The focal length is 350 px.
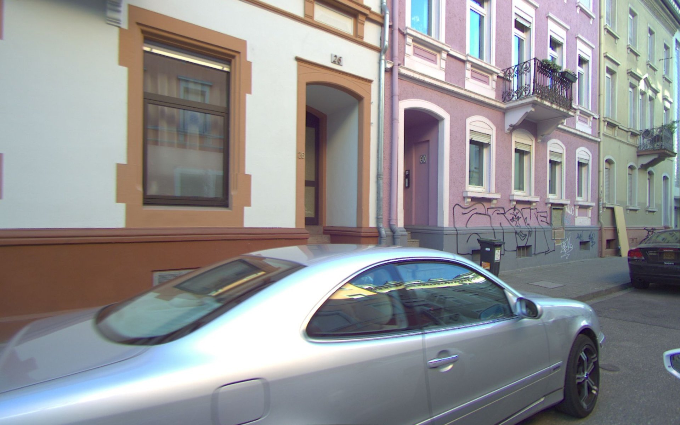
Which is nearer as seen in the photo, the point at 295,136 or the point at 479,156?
the point at 295,136

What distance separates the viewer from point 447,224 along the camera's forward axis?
8.22 metres

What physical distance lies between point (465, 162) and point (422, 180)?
111cm

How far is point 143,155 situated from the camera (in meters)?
4.93

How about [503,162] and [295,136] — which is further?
[503,162]

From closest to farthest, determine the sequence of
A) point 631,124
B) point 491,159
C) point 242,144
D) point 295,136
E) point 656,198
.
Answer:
point 242,144
point 295,136
point 491,159
point 631,124
point 656,198

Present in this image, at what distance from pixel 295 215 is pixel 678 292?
8.13 m

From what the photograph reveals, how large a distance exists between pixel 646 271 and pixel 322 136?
25.2 feet

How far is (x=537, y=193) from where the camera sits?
417 inches

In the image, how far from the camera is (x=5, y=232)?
3832 millimetres

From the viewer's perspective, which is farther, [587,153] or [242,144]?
[587,153]

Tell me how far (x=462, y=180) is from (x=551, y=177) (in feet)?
17.8

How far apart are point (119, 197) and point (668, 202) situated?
25704 millimetres

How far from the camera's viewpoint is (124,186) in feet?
14.8

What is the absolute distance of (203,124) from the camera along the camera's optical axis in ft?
31.2

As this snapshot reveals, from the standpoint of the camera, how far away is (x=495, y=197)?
9.47 metres

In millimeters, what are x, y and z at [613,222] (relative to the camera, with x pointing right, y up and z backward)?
(10837, -304, -13950)

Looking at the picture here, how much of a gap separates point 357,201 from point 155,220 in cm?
356

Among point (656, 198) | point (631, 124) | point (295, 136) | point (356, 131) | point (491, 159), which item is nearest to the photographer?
point (295, 136)

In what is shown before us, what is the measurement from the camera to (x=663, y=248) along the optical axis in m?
7.50

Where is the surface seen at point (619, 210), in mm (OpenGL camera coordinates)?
(11362, 188, -14294)

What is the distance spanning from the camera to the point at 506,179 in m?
9.72

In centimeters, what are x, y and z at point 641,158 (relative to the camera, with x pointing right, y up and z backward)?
(1354, 247, -1579)
